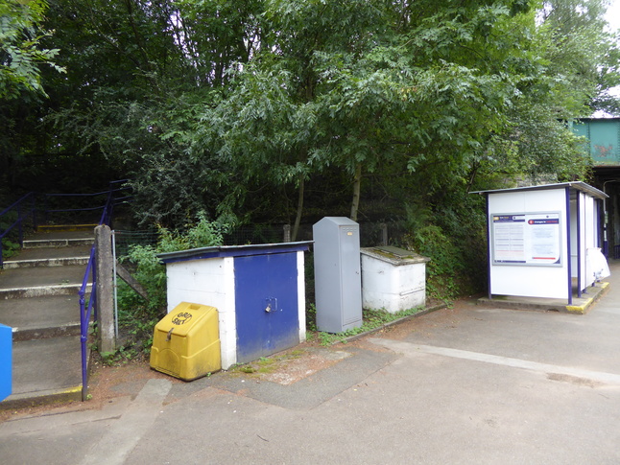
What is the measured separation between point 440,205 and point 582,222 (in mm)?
4252

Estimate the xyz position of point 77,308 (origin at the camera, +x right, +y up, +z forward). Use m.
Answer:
(-3.45, -1.12, 6.05)

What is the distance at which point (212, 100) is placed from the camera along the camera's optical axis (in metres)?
9.41

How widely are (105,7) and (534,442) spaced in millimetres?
13251

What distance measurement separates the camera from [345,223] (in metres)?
6.64

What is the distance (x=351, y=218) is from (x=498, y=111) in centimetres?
348

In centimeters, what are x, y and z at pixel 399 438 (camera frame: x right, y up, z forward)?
(75, -171, 339)

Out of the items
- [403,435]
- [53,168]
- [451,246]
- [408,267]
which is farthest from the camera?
[53,168]

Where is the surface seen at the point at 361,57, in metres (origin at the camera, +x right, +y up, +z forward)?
(0.97, 3.33, 7.74)

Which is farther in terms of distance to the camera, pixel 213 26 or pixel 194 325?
pixel 213 26

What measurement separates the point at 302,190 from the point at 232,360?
16.1 ft

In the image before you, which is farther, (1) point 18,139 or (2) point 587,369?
(1) point 18,139

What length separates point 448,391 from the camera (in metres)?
4.34

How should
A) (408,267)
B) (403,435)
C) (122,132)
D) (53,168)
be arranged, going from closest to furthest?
(403,435)
(408,267)
(122,132)
(53,168)

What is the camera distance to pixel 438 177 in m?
9.80

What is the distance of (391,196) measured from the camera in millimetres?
11055

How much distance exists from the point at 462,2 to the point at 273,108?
430cm

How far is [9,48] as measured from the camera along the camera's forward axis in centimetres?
532

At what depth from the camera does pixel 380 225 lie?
30.0 feet

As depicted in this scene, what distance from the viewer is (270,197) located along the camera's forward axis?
10.3 metres

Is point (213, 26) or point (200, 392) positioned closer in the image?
point (200, 392)

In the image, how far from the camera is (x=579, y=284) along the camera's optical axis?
8820 mm

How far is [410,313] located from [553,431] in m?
4.34
